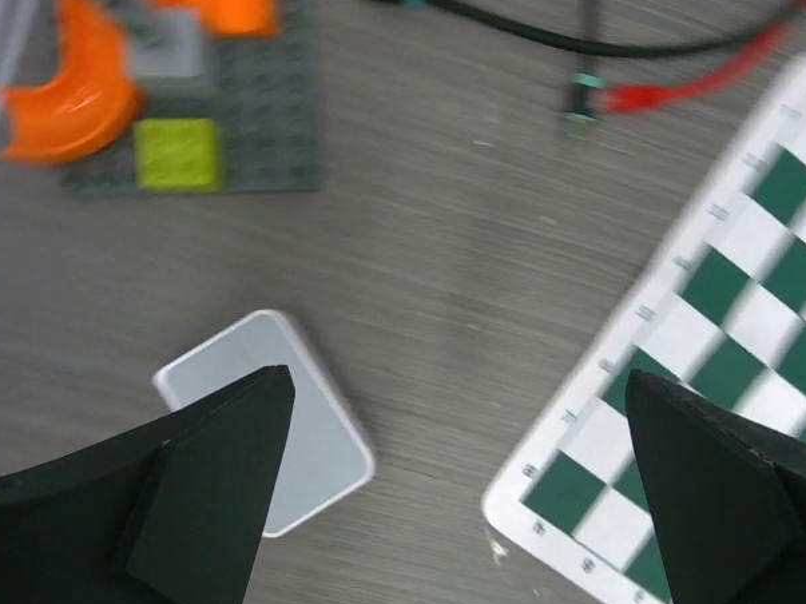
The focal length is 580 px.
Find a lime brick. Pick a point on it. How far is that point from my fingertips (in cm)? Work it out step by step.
Where the fingertips would meet: pixel (455, 384), depth: about 14.9 cm
Lime brick: pixel (178, 154), depth: about 28.1 cm
Ahead = object depth - fingertip depth = 28.1 - 14.9 = 13.2 cm
Right of the fingertips: about -13.8 cm
Down from the fingertips: about -9.6 cm
Total distance = sqrt(ahead^2 + right^2 + down^2) = sqrt(13.2^2 + (-13.8)^2 + (-9.6)^2) = 21.4 cm
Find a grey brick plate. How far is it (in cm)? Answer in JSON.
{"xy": [249, 138], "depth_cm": 30.2}
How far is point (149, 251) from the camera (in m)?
0.31
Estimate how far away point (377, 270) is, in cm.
31.8
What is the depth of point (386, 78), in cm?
31.7
